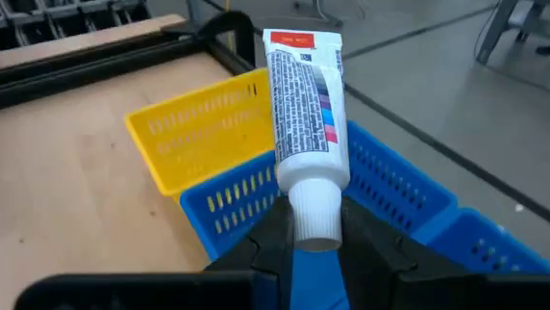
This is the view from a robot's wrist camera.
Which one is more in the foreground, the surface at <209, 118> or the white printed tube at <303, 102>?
white printed tube at <303, 102>
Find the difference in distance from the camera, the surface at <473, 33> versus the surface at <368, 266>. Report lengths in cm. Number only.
259
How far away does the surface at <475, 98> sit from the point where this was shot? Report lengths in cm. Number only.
193
